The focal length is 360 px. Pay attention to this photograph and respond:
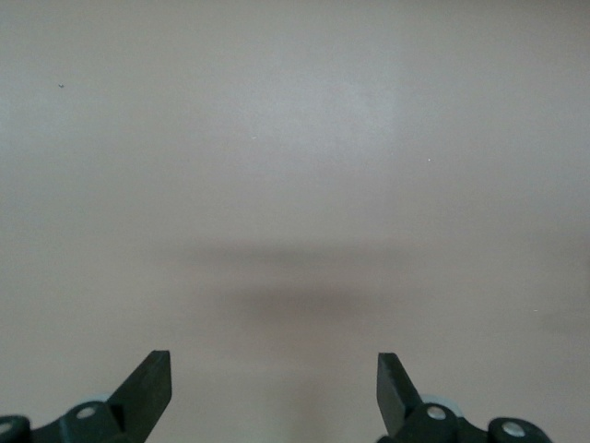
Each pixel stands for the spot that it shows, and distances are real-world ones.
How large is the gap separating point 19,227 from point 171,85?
353 millimetres

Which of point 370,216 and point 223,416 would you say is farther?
point 223,416

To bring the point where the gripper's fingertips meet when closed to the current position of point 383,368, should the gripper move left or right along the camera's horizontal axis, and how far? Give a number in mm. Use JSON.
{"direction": "right", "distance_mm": 44}

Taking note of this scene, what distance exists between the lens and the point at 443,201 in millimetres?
560

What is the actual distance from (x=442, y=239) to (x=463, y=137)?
160 mm

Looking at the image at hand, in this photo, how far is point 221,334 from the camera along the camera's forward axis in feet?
2.013

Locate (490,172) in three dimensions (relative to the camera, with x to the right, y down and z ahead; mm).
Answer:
(299, -83, 550)

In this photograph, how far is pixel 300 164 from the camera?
0.559m

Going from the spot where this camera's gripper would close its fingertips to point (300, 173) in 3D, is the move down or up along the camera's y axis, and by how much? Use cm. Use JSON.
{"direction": "up", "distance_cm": 14.3}

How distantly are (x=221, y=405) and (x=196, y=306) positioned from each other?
19.0cm

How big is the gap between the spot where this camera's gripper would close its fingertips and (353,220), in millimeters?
424

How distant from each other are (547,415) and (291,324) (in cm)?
47.3

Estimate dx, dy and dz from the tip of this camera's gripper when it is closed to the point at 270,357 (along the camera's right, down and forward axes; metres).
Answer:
(-0.037, 0.166, 0.453)

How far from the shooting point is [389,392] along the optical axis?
0.130 metres

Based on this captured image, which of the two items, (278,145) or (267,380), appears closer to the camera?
(278,145)

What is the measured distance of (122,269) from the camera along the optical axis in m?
0.600

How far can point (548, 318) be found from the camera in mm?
587

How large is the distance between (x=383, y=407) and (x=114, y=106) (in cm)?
58.4

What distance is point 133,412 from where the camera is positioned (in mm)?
118

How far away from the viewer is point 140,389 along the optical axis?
0.122 meters

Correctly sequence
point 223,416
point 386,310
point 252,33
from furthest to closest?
1. point 223,416
2. point 386,310
3. point 252,33

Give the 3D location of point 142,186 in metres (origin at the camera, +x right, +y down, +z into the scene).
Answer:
(-0.251, -0.062, 0.574)

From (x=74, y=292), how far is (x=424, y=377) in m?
0.622

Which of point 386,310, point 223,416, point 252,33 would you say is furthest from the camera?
point 223,416

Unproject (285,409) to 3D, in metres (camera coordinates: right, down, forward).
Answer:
(-0.022, 0.327, 0.634)

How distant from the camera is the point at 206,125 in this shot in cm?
55.4
